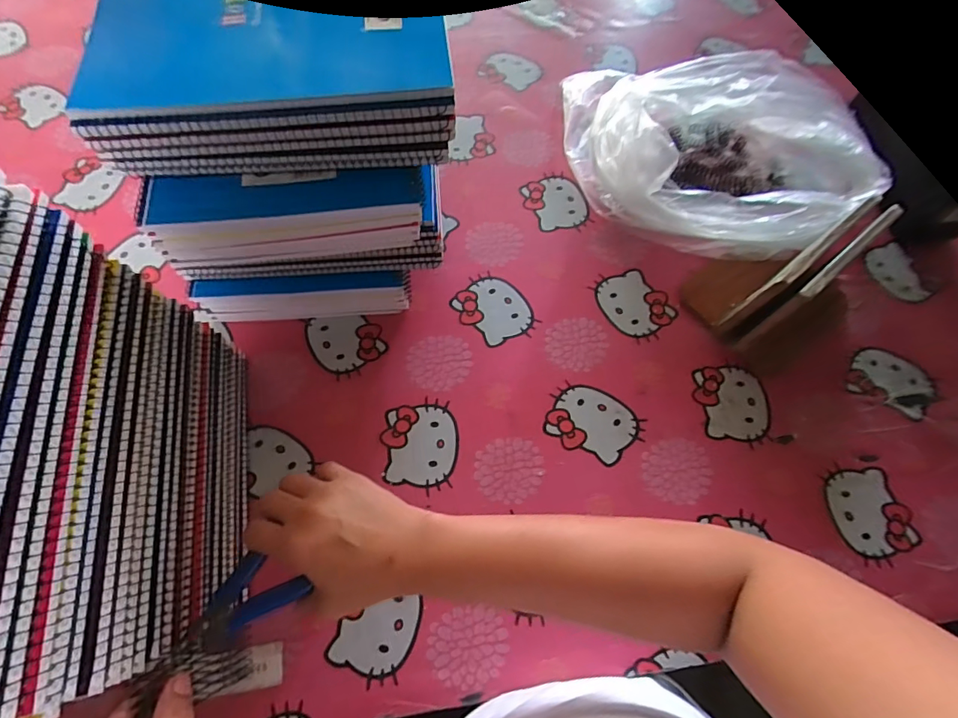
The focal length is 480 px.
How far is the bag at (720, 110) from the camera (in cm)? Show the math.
Endpoints: (575, 178), (868, 139)
True size ≈ 34.6 cm
Size in pixels = √((868 - 575)² + (178 - 139)²) = 296 px
Distance = focal length · true size / size in pixels = 480 · 34.6 / 296 = 56.1 cm
